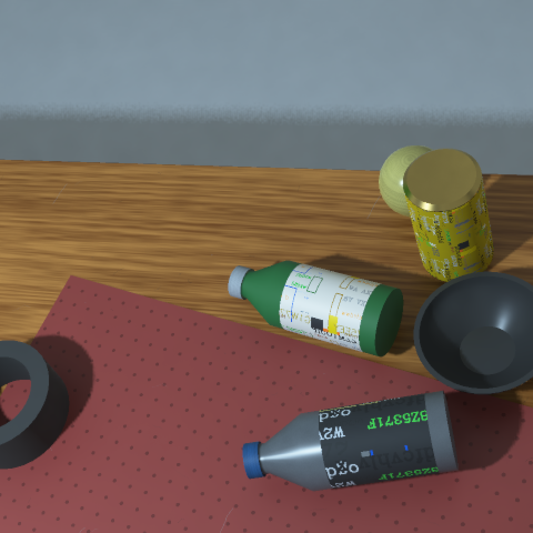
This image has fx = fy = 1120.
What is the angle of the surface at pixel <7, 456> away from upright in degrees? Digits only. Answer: 0
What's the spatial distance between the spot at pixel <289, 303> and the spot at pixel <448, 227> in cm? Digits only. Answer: 15
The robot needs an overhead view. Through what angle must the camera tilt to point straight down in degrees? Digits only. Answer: 36
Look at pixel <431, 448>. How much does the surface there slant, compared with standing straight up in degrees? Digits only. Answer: 44
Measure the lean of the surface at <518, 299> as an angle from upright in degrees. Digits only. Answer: 39
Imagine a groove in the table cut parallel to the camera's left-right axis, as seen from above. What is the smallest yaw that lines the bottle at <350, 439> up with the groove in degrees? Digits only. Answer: 3
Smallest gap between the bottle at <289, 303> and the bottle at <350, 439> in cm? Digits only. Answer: 5
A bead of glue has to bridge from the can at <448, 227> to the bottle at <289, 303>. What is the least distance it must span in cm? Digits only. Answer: 4
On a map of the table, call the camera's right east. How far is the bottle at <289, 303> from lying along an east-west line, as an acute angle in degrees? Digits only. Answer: 25
